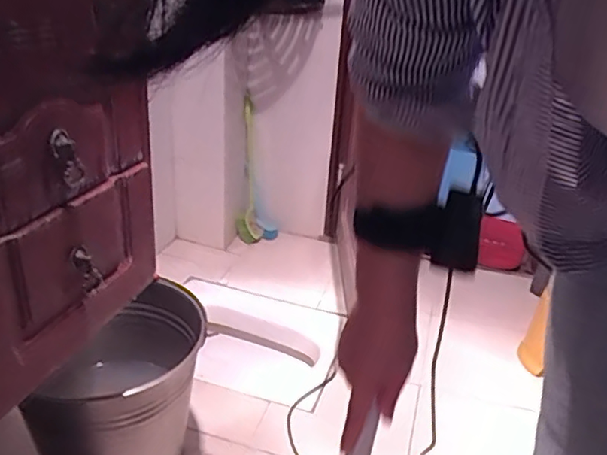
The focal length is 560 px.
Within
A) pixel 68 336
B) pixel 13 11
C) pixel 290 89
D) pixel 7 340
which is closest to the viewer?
pixel 13 11

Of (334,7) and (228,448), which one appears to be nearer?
(228,448)

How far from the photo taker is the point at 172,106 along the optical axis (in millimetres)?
1657

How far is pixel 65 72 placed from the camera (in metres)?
0.512

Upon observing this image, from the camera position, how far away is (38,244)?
519mm

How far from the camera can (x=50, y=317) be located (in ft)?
1.831

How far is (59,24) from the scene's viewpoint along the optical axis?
1.596 feet

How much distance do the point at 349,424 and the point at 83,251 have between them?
0.322 m

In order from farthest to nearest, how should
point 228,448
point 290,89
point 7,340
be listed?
1. point 290,89
2. point 228,448
3. point 7,340

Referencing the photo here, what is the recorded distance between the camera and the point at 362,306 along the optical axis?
0.501m

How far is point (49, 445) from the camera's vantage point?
91.6cm

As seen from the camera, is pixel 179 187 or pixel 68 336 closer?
pixel 68 336

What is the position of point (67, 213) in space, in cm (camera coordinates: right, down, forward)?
(-23.6, -1.4, 54.7)

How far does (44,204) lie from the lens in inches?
20.46

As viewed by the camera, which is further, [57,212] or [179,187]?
[179,187]

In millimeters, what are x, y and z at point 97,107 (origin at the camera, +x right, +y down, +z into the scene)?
(-216, -126, 574)

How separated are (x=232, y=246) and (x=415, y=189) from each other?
1.402 m

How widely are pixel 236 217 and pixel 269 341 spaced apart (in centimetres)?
50.2

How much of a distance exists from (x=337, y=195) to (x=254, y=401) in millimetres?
833

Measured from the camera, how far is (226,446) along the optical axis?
43.44 inches

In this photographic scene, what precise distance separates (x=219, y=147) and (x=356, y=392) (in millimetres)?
1295

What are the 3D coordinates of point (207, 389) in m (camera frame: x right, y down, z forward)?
(-0.217, 0.367, 1.251)

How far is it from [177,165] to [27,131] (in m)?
1.270
